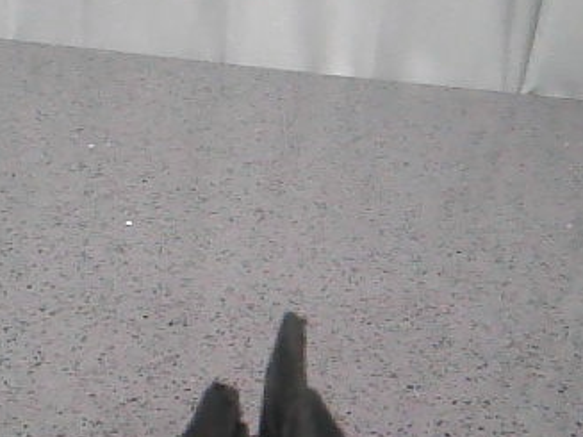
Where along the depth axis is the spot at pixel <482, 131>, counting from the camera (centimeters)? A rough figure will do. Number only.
70
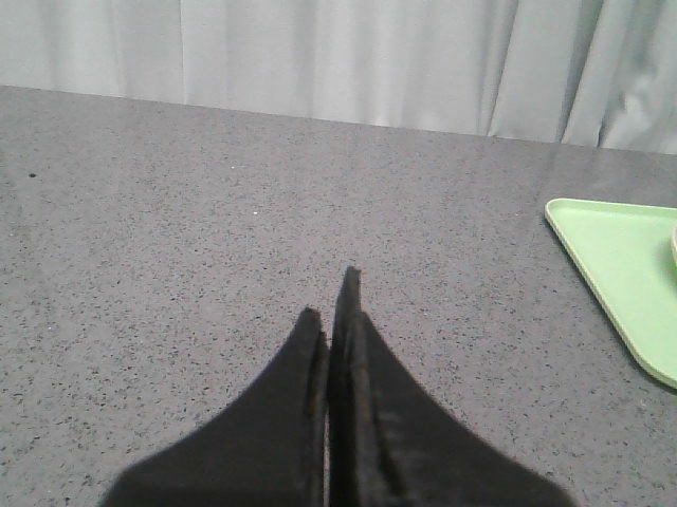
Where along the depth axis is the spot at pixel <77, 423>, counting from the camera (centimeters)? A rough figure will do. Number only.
30
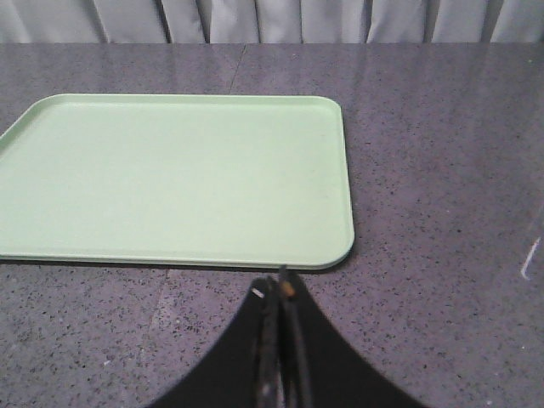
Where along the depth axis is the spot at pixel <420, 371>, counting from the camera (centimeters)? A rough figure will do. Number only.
26
